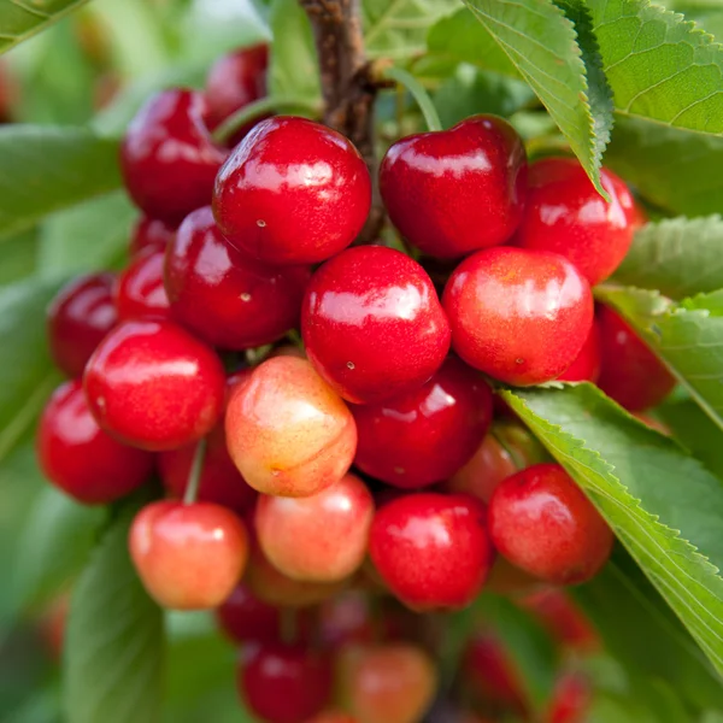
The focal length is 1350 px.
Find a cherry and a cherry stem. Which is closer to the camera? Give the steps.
Cherry: pixel (292, 192), depth ~ 19.4 cm
Cherry stem: pixel (263, 111), depth ~ 25.5 cm
Comparison: 19.4 < 25.5
Closer to the camera: cherry
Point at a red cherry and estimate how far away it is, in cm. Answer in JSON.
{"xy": [374, 324], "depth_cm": 19.4}
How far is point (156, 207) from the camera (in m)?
0.242
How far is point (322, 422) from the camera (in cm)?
20.1
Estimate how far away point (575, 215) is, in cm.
21.2
